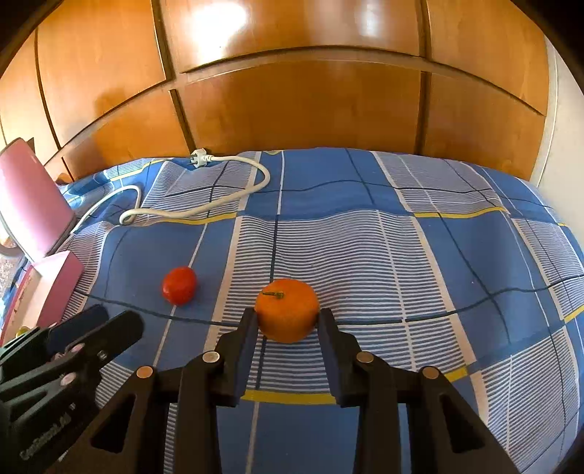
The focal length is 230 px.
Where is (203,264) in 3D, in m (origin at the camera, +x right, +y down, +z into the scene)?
(-0.071, 0.009, 0.182)

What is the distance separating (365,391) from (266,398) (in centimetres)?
7.0

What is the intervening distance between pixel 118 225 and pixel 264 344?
0.773 feet

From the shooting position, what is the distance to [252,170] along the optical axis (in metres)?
0.27

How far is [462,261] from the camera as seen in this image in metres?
0.15

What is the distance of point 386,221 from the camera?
188 millimetres

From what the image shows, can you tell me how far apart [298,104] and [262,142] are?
0.277ft

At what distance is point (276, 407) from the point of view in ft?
0.34

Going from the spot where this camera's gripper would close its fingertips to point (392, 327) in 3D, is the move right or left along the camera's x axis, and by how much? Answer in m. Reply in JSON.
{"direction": "right", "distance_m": 0.066}

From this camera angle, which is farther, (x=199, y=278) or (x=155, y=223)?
(x=155, y=223)

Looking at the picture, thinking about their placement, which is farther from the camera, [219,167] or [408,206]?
[219,167]

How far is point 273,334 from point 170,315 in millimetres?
90

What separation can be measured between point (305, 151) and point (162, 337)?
0.29 m

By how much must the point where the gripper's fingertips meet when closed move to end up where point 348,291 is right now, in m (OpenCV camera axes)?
(0.041, -0.011, 0.020)

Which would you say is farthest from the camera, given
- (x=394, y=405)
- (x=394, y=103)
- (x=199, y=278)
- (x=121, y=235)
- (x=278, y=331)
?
(x=394, y=103)

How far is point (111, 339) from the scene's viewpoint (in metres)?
0.08

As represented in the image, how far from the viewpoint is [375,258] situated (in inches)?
6.45

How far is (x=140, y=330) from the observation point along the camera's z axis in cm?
10.5

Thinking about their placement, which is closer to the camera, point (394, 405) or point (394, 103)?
point (394, 405)

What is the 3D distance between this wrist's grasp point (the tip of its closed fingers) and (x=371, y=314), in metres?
0.05

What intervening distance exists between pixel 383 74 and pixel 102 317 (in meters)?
0.42

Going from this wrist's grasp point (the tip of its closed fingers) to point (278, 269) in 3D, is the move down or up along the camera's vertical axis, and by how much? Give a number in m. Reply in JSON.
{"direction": "up", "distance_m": 0.025}

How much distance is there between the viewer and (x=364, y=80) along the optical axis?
0.24 m

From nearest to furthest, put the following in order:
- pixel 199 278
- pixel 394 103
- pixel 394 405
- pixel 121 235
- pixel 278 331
pixel 394 405 < pixel 278 331 < pixel 199 278 < pixel 121 235 < pixel 394 103

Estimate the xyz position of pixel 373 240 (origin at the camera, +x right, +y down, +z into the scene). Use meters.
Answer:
(0.071, -0.011, 0.174)

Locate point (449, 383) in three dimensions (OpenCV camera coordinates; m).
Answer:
(0.058, 0.046, 0.054)

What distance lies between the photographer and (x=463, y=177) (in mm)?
237
